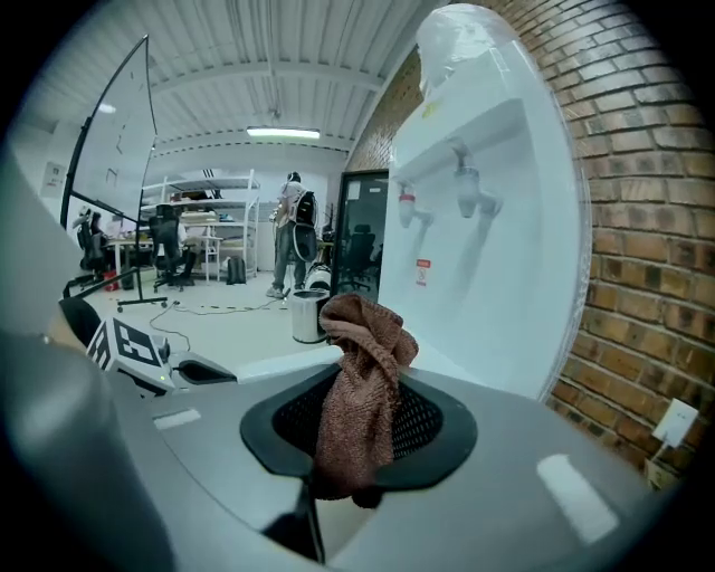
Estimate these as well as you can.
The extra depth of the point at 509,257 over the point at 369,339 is 0.03 m.
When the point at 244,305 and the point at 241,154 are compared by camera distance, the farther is the point at 241,154.
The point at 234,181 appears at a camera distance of 2.46 m.
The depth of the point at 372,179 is 0.82 m.
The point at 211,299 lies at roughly 1.54 m from the camera.
